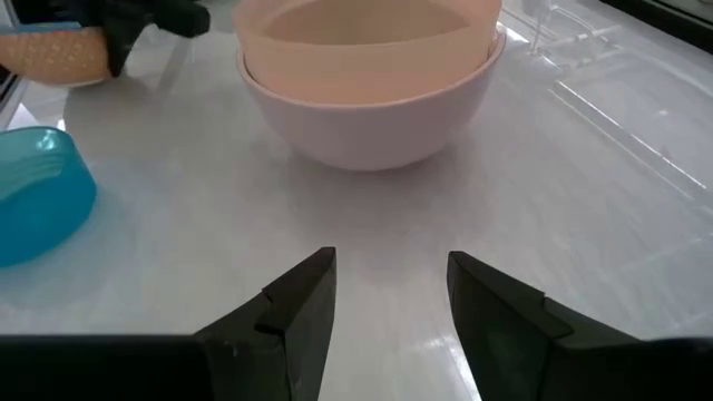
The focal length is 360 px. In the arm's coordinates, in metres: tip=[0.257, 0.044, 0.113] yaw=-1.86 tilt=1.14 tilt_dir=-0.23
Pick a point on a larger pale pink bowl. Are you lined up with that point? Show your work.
Larger pale pink bowl: pixel (368, 123)
Where the gripper would land if it went straight down: (407, 378)
Offset right in the picture ≈ -0.008 m
Offset up in the picture ≈ 0.114 m
Picture right, in the arm's axes = (cos(yaw), sin(yaw)) = (cos(-1.86), sin(-1.86)) = (-0.285, -0.958)
Picture up, in the arm's axes = (-sin(yaw), cos(yaw)) = (0.958, -0.285)
Move = offset right × picture right + offset up × picture up = -0.008 × (-0.285, -0.958) + 0.114 × (0.958, -0.285) = (0.111, -0.025) m
Goal = tip + move = (0.257, 0.044) + (0.111, -0.025) = (0.368, 0.019) m
Length of the move = √(0.111² + (-0.025)²) = 0.114 m
Lined up (within 0.02 m)? 0.114 ≥ 0.02, so no
